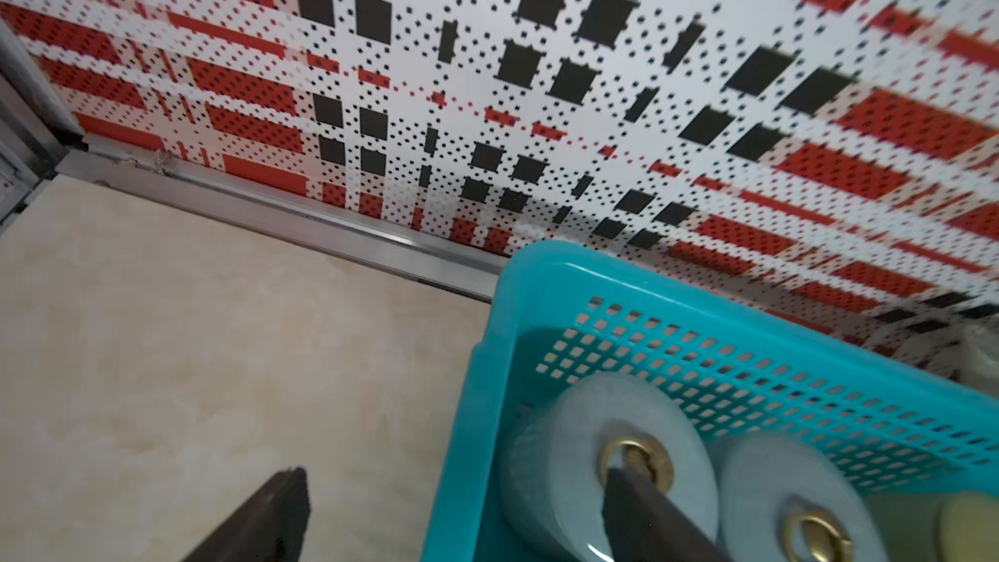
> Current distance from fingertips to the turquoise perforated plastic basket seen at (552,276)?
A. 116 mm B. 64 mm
A. 116 mm
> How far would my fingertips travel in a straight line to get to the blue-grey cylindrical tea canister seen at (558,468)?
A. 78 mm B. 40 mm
A. 78 mm
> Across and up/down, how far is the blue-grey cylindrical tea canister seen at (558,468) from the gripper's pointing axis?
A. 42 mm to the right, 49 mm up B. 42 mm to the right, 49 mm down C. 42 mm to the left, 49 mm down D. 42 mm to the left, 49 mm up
B. 42 mm to the right, 49 mm down
